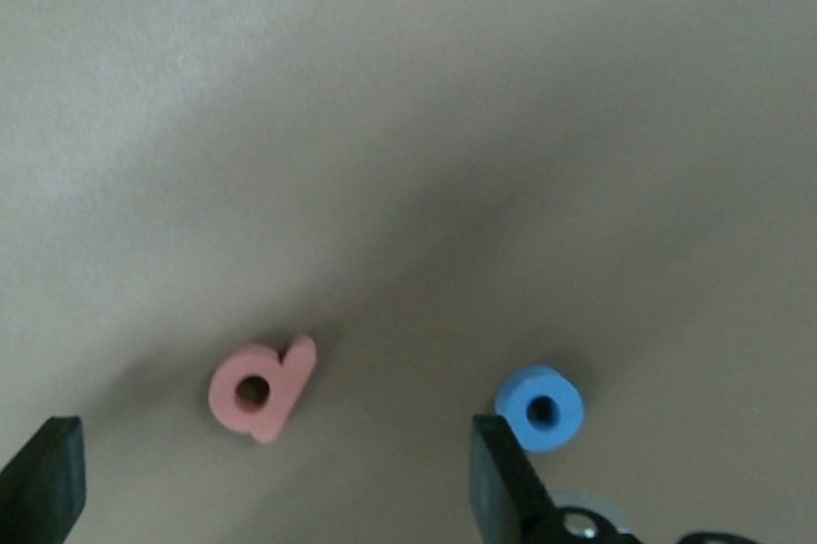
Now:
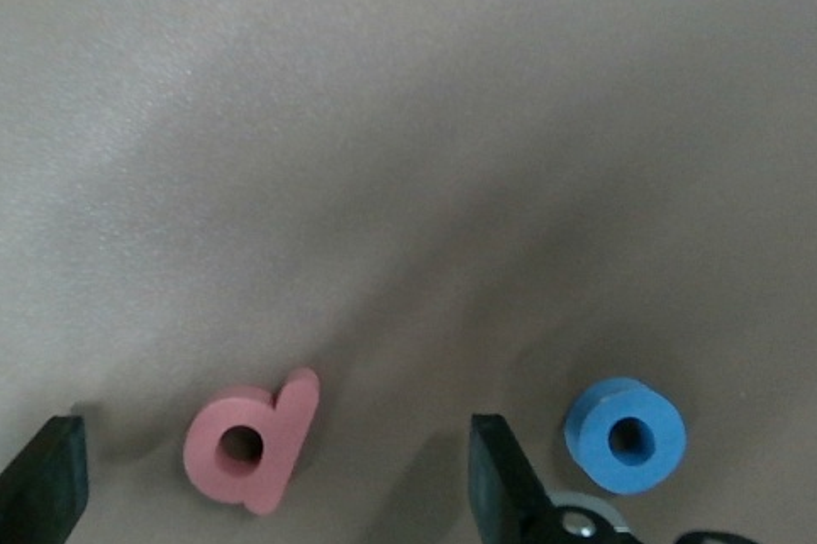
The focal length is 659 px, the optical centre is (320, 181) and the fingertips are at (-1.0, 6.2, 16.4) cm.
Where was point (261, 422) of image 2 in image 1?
[270, 374]
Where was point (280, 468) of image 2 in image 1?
[281, 410]
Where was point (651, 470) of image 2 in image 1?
[555, 435]
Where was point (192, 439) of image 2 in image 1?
[216, 383]
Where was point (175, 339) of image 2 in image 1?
[208, 304]
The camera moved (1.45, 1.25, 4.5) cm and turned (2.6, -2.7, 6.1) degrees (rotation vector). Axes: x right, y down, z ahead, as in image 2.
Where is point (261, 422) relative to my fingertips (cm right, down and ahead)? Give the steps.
Match in image 1: (270, 374)
Lens distortion: small
Without the rotation = (270, 374) rotated by (-2.6, 2.7, -6.1) degrees = (323, 409)
Disparity in x = 323 - 261 = 62 px
Pixels from centre = 323 - 320 = 3 px
Depth = (focal length * move right - pixels from centre * move ahead) / disparity = (659 * 1.45 - 3 * 4.5) / 62 = (955.55 - 13.5) / 62 = 942.05 / 62 = 15.2 cm
Right of the camera = (x - centre x) * depth / focal length = (261 - 320) * 15.2 / 659 = -1.4 cm
Down from the camera = (y - centre y) * depth / focal length = (422 - 181) * 15.2 / 659 = 5.6 cm
From the fingertips = (right, down, depth) - fingertips = (-1.4, 5.6, 15.2) - (-1.0, 6.2, 16.4) = (-0.4, -0.6, -1.2) cm
Between the fingers? yes
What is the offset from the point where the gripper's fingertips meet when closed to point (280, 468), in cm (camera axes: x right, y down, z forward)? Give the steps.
Match in image 1: (281, 410)
Lens distortion: small
Without the rotation = (281, 410) rotated by (-2.6, 2.7, -6.1) degrees = (338, 445)
Disparity in x = 338 - 280 = 58 px
Pixels from centre = 338 - 320 = 18 px
Depth = (focal length * move right - pixels from centre * move ahead) / disparity = (659 * 1.45 - 18 * 4.5) / 58 = (955.55 - 81) / 58 = 874.55 / 58 = 15.1 cm
Right of the camera = (x - centre x) * depth / focal length = (280 - 320) * 15.1 / 659 = -0.9 cm
Down from the camera = (y - centre y) * depth / focal length = (468 - 181) * 15.1 / 659 = 6.6 cm
From the fingertips = (right, down, depth) - fingertips = (-0.9, 6.6, 15.1) - (-1.0, 6.2, 16.4) = (0.1, 0.4, -1.3) cm
Between the fingers? yes
